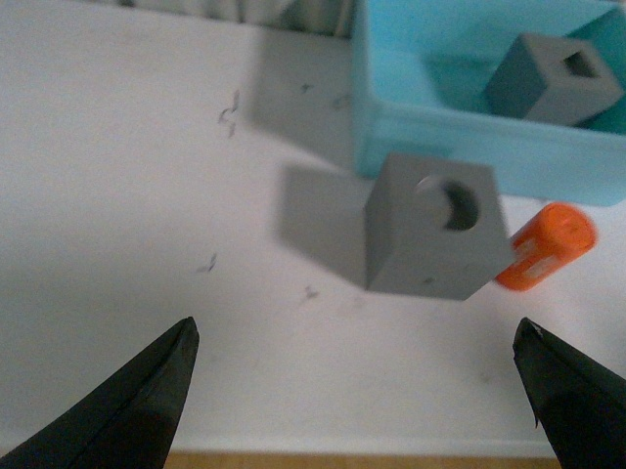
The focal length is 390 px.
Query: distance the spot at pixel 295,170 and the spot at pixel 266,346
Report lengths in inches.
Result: 7.3
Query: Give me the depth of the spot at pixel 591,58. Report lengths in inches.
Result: 17.0
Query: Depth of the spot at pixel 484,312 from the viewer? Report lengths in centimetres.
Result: 34.4
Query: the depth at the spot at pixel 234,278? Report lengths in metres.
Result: 0.332
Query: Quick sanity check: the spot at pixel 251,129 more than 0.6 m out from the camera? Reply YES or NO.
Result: NO
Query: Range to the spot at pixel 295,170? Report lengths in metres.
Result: 0.403
